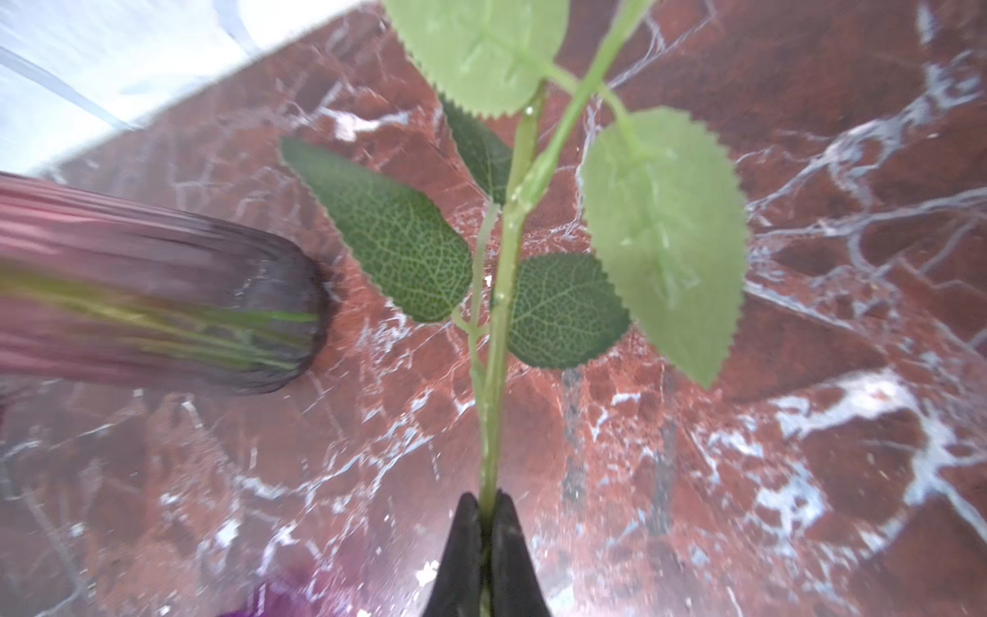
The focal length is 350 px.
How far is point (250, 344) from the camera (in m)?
0.203
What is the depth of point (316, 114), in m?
0.282
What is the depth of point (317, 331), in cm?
23.8
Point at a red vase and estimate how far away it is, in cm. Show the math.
Pixel: (149, 296)
Endpoints: (148, 386), (168, 210)
Apparent size = √((168 − 148)² + (386 − 210)²) = 177 px
Physical size ≈ 8.4 cm
Distance from the camera = focal length × physical size ÷ apparent size = 350 × 8.4 ÷ 177 = 16.6 cm
